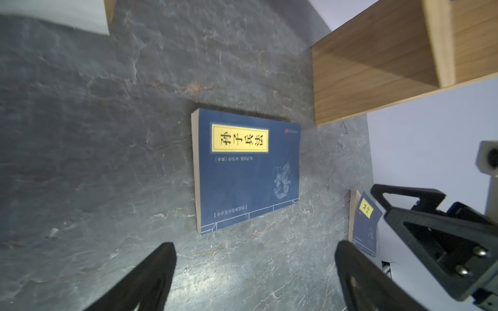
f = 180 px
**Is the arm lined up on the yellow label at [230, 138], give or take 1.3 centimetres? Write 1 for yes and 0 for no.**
0

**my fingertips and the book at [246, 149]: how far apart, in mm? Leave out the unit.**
155

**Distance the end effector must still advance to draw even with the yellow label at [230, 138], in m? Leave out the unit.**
0.15

